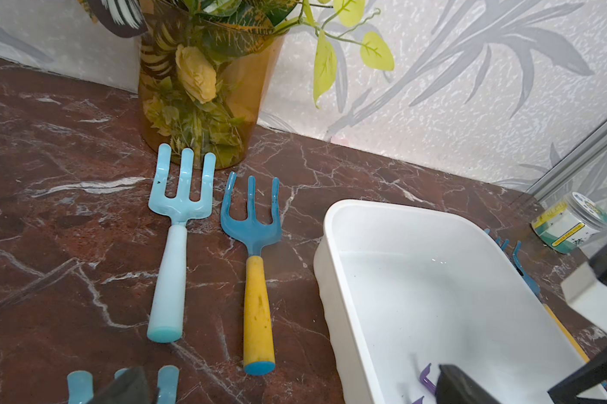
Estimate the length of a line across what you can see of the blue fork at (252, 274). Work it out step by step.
Actual span ≈ 21.2 cm
Edge pixels: (249, 177), (257, 374)
Span in the image = √((257 − 249)² + (374 − 177)²) = 197 px
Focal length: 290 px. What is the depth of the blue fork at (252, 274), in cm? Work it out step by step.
Depth = focal length × actual span ÷ span in the image = 290 × 21.2 ÷ 197 = 31.2 cm
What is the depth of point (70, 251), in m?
0.251
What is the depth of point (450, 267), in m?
0.402
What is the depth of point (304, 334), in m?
0.278
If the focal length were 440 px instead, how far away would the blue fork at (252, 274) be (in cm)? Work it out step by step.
Depth = focal length × actual span ÷ span in the image = 440 × 21.2 ÷ 197 = 47.4 cm
